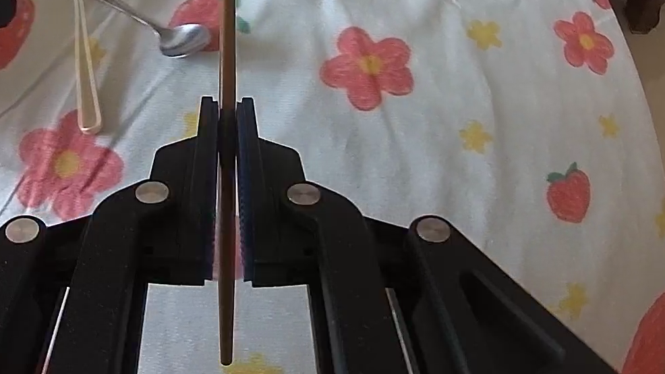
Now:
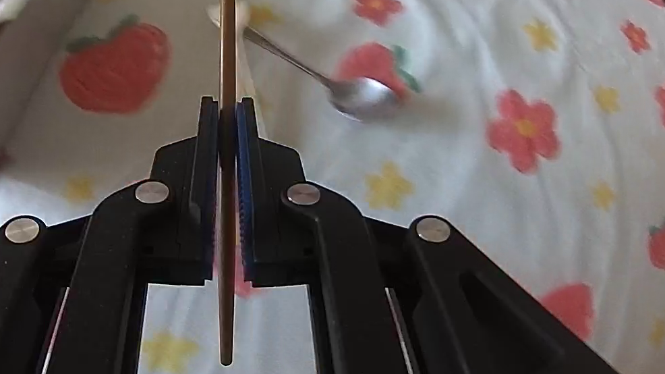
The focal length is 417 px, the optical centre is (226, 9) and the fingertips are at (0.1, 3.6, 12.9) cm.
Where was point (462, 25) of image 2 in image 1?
out of view
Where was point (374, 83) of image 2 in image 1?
[194, 26]
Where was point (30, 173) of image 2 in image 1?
out of view
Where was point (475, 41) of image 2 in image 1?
out of view
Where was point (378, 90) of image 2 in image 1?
[189, 30]
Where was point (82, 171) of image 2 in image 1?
out of view
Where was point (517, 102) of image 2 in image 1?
[361, 39]
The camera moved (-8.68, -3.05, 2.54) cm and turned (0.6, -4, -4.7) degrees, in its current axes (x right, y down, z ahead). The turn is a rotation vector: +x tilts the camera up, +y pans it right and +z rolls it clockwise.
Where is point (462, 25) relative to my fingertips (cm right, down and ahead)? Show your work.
Match in image 1: out of view, so can't triangulate
Estimated depth ≈ 25.8 cm
Right of the camera ≈ 16.5 cm
Down from the camera ≈ 1.2 cm
From the fingertips = (right, down, depth) − fingertips = (16.5, 1.2, 25.8) − (0.1, 3.6, 12.9) = (16.4, -2.4, 12.9) cm
If I closed now, would that point be between the fingertips? no
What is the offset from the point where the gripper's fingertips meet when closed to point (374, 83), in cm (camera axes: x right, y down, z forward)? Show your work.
Match in image 1: (194, 26)
Lens distortion: small
With the camera's turn undone = (194, 26) rotated by (-0.6, 4, 4.7) degrees = (222, 29)
Parallax in x = 222 − 374 = -152 px
Pixels from centre = 222 − 226 = -4 px
Depth = (focal length × move right − pixels from centre × move ahead) ÷ parallax = (417 × (-8.68) − (-4) × 2.54) ÷ (-152) = (-3619.56 − (-10.16)) ÷ (-152) = -3609.4 ÷ (-152) = 23.7 cm
Right of the camera ≈ 9.0 cm
Down from the camera ≈ 4.5 cm
From the fingertips = (right, down, depth) − fingertips = (9.0, 4.5, 23.7) − (0.1, 3.6, 12.9) = (8.9, 0.9, 10.8) cm
If I closed now, would that point be between the fingertips? no
